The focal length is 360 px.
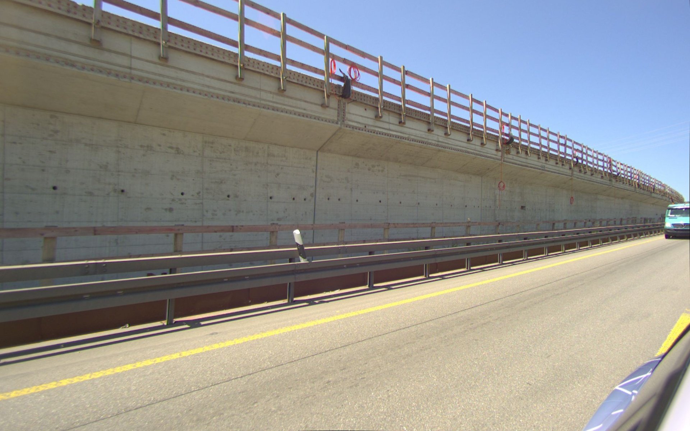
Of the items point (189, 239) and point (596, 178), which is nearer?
point (189, 239)

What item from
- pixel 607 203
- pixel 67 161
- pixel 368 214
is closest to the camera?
pixel 67 161

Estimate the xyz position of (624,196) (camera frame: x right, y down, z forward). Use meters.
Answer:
(29.07, -1.44, 36.48)

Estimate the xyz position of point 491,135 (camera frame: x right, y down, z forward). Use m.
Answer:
(6.70, -3.25, 15.85)

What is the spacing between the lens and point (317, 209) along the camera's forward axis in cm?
1086

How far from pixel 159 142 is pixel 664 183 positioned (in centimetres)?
6142

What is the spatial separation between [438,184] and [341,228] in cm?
675

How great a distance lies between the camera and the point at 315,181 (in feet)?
35.6

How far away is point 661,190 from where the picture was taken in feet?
146

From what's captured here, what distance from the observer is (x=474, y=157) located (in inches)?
598

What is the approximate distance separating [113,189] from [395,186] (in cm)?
885

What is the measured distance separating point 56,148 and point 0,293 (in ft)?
8.81

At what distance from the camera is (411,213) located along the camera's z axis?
13704mm

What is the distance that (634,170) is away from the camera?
34164mm

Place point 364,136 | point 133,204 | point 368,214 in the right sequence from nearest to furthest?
point 133,204
point 364,136
point 368,214

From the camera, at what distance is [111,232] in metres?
6.18

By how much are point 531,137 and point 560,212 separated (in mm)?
8539

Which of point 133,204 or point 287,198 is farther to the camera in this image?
point 287,198

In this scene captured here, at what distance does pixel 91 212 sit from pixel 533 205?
71.0ft

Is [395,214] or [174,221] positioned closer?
[174,221]

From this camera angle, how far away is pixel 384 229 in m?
10.8

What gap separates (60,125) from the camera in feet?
22.6

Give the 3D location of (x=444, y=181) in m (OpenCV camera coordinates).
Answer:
(4.44, -1.23, 15.18)
